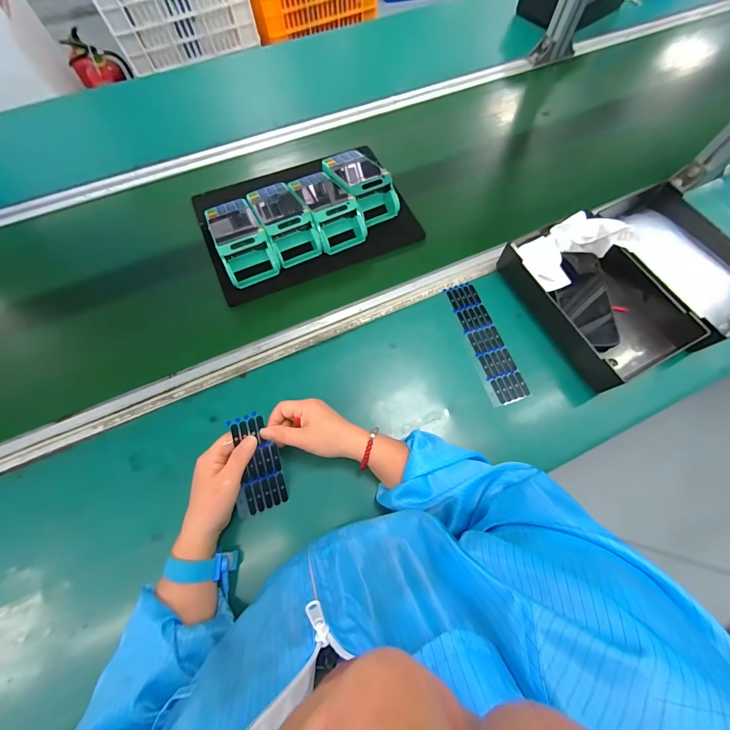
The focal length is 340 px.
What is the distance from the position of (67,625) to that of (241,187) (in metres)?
0.99

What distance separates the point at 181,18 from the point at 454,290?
143.7 centimetres

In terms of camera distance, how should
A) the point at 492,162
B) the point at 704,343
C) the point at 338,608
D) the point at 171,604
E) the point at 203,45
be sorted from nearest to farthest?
the point at 338,608, the point at 171,604, the point at 704,343, the point at 492,162, the point at 203,45

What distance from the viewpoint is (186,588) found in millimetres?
349

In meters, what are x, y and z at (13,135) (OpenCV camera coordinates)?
(-0.923, -0.604, 0.883)

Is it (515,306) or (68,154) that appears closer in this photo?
(515,306)

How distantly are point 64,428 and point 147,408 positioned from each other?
4.20 inches

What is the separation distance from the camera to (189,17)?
45.19 inches

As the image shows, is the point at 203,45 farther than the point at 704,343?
Yes

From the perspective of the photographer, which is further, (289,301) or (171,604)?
(289,301)

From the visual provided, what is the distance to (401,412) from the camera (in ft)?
1.56

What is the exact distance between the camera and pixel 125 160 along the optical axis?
3.969ft

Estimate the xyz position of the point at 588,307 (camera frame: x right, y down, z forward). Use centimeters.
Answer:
(39.1, -10.0, 58.8)

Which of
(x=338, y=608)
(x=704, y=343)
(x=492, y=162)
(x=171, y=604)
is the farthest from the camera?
(x=492, y=162)

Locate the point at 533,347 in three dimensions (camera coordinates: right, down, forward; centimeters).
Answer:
(26.0, -2.7, 51.7)

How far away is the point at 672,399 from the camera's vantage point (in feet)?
1.62

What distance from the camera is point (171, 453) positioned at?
0.46 meters

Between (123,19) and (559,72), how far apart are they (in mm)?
1337

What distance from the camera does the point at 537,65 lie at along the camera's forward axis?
81.0cm

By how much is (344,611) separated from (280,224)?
19.48 inches

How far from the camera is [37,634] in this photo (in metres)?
0.67

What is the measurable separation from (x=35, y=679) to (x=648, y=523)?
6.436 ft

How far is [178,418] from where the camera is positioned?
0.46 metres
